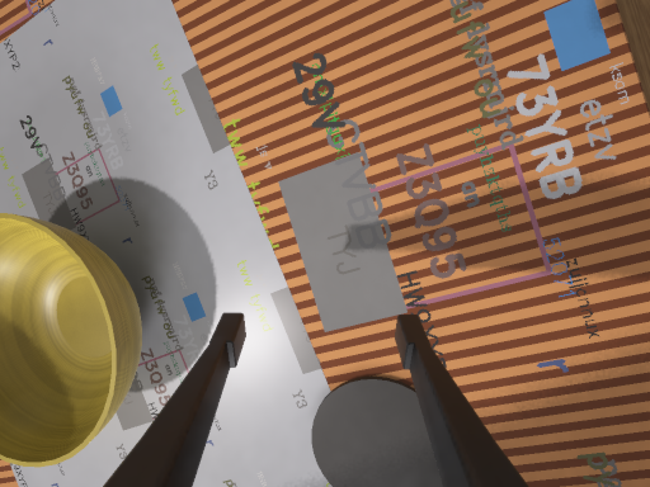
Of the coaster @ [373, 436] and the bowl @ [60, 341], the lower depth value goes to the coaster.
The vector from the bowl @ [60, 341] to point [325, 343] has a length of 21.1 centimeters.
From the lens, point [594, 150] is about 16.7 centimeters away.
